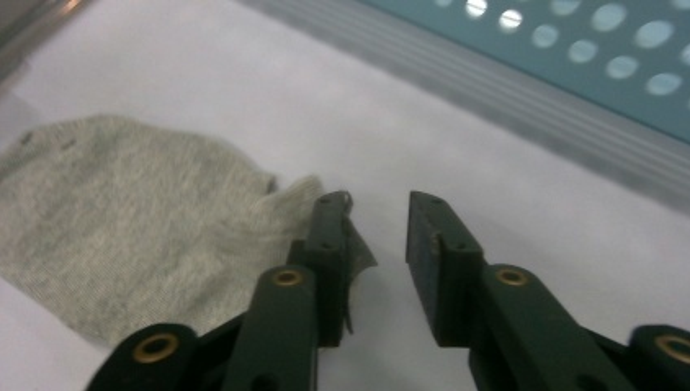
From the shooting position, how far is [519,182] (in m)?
0.14

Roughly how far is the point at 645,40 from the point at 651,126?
0.142ft

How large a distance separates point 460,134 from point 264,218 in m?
0.09

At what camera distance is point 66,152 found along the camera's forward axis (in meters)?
0.15

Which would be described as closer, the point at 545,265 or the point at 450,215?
the point at 450,215

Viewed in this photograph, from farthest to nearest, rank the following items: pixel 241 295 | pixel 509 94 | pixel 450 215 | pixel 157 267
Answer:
pixel 509 94, pixel 157 267, pixel 241 295, pixel 450 215

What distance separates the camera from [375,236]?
5.35 inches

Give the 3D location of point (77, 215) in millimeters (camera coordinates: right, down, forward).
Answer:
(-109, 8, 143)

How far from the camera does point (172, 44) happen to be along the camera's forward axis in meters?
0.18

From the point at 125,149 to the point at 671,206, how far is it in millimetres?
225

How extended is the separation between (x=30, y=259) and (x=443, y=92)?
0.18 m

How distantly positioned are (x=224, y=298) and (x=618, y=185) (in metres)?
0.15

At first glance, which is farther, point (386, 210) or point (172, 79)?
point (172, 79)

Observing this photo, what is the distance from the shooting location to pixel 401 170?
147 mm

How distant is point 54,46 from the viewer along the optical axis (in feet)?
0.59

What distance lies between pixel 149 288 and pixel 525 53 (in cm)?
18.0

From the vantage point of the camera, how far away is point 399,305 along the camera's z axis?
0.413 ft

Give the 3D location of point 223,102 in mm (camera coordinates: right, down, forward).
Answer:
(-56, -43, 163)

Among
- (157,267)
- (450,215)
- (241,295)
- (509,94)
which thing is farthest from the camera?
(509,94)

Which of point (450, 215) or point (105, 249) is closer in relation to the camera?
point (450, 215)

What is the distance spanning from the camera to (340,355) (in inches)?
4.72

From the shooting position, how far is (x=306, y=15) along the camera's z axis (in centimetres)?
18.2

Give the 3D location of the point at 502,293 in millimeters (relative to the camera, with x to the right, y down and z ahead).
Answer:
(28, 18, 64)
